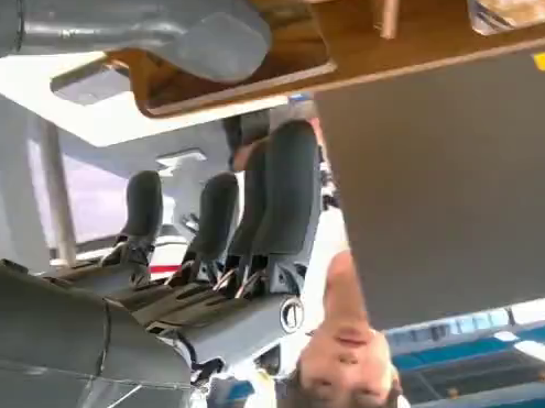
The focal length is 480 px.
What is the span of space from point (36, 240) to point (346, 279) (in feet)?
3.729

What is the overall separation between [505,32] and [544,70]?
0.158 m

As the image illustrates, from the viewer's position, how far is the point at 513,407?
340.2cm

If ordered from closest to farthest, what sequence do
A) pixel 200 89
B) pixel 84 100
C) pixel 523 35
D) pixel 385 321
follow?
pixel 200 89 < pixel 523 35 < pixel 385 321 < pixel 84 100

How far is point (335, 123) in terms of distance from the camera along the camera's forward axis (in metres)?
0.304

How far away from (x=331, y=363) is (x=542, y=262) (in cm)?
48.5

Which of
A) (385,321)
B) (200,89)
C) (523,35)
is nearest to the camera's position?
(200,89)

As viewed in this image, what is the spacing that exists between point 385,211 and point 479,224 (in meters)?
0.053

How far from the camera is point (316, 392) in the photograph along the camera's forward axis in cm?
69.5

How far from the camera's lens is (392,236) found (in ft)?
0.913

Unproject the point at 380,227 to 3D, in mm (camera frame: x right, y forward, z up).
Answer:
(63, 281, -14)

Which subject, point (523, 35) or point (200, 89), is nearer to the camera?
point (200, 89)

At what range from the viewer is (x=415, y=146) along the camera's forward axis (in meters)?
0.296

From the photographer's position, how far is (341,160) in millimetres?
296

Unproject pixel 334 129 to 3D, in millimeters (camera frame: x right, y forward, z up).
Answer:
(39, 303, 47)

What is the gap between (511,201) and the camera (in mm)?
280

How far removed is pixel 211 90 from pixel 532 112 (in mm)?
241

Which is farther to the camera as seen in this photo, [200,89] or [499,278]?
[499,278]

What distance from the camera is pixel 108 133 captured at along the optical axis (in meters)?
0.612

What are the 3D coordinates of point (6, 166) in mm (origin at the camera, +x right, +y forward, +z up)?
(-793, 1393, 111)

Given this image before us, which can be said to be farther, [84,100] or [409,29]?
[84,100]

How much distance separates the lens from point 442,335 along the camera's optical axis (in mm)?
4722

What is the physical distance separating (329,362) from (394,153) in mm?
489
